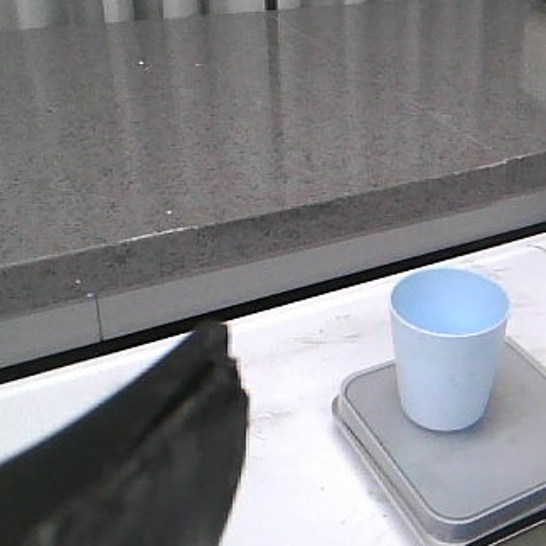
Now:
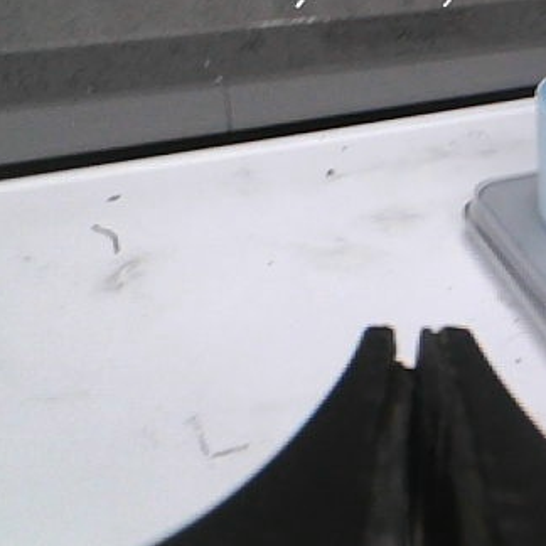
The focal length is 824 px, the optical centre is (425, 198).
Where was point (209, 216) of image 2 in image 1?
hidden
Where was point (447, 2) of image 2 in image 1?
[310, 197]
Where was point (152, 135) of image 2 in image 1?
[23, 353]
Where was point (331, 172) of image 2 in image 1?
hidden
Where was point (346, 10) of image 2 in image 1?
[212, 217]
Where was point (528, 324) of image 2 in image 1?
[396, 516]
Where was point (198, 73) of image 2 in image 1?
[68, 290]
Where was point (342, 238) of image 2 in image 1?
hidden
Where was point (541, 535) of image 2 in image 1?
on the gripper
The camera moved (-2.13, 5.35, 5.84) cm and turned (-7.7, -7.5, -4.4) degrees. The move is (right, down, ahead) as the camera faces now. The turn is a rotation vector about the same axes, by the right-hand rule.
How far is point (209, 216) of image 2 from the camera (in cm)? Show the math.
Match in image 1: hidden, so can't triangulate
Estimated depth ≈ 54.8 cm
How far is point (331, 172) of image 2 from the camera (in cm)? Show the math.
Match in image 1: hidden, so can't triangulate
Estimated depth ≈ 59.9 cm
